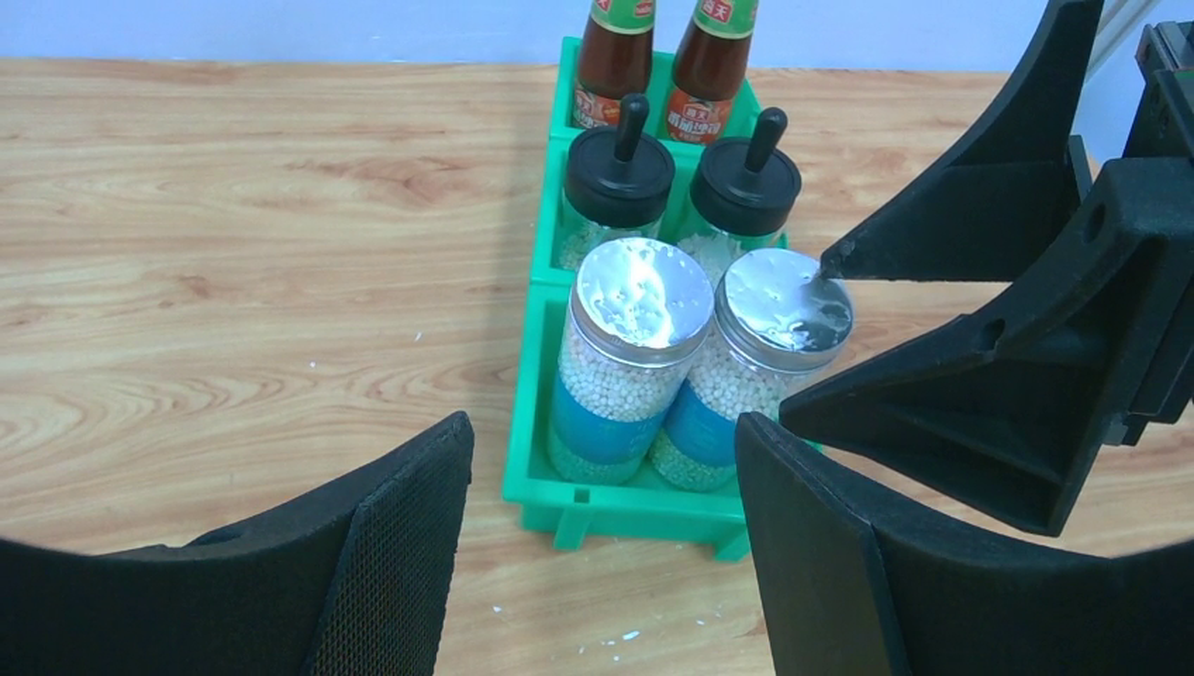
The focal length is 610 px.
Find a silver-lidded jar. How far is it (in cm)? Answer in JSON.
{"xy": [639, 299], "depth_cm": 23.6}
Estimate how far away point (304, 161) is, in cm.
45.8
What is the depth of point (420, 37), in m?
0.52
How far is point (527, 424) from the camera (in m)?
0.28
